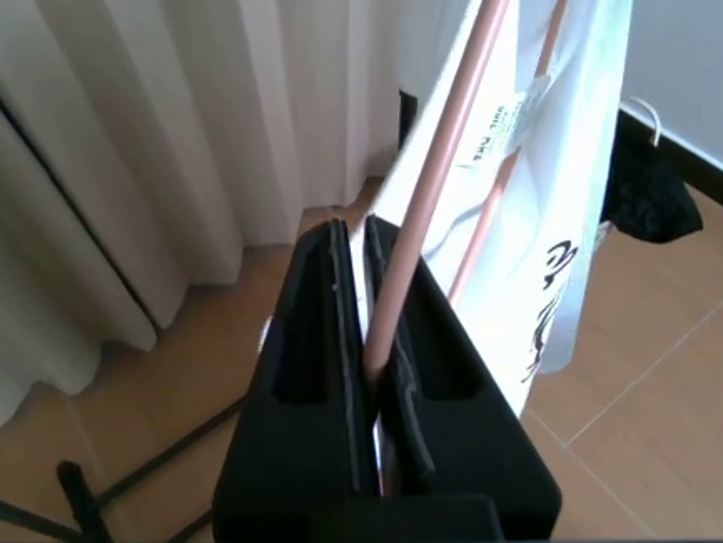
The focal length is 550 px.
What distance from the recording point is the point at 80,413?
1.22 metres

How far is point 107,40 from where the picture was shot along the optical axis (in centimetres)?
75.3

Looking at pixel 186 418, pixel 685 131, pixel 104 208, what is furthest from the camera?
pixel 685 131

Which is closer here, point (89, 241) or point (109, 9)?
point (109, 9)

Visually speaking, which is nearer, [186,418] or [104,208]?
[104,208]

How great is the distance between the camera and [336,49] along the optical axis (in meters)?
1.06

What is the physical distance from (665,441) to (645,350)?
0.707ft

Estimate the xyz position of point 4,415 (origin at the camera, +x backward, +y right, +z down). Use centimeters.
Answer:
(-116.8, -82.1, 33.1)

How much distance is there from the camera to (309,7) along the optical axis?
38.31 inches

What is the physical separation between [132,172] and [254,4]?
0.38m

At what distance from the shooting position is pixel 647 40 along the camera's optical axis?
65.50 inches

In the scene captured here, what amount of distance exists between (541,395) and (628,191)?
0.47 m

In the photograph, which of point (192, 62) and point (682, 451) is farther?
point (682, 451)

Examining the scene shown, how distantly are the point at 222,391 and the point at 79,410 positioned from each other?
1.130 ft

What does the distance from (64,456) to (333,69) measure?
102.9cm

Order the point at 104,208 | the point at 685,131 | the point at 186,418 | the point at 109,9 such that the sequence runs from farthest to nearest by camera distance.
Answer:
the point at 685,131 > the point at 186,418 > the point at 104,208 > the point at 109,9

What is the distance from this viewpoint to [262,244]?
1.43 meters

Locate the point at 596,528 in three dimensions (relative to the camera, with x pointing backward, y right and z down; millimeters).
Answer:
(-1098, 452, 499)

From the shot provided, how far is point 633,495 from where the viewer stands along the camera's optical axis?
113.2 centimetres

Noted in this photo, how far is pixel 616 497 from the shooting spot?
113.3 cm

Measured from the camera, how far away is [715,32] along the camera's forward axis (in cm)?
147.9

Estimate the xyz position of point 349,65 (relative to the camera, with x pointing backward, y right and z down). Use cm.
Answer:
(-110.2, -2.8, -42.1)

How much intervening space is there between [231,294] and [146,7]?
0.78 m
